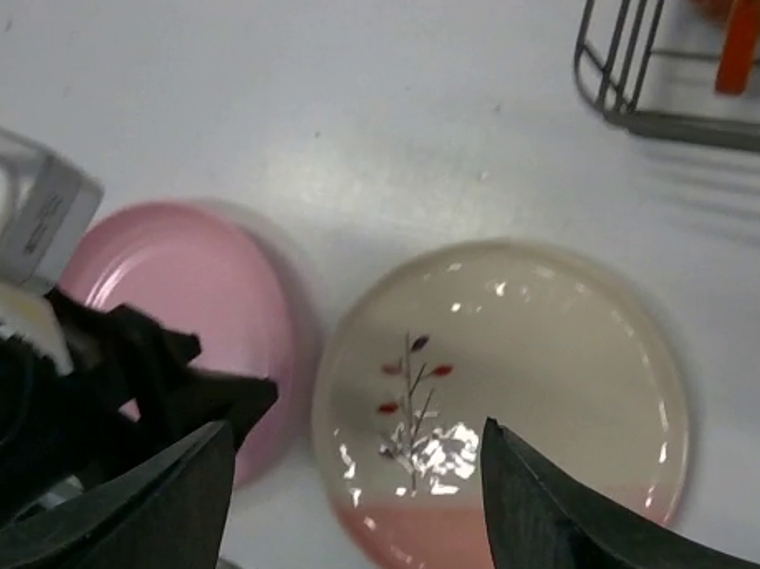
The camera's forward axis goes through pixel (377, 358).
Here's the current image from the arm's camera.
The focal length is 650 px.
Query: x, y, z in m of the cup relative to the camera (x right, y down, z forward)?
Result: [0.154, -0.144, 0.270]
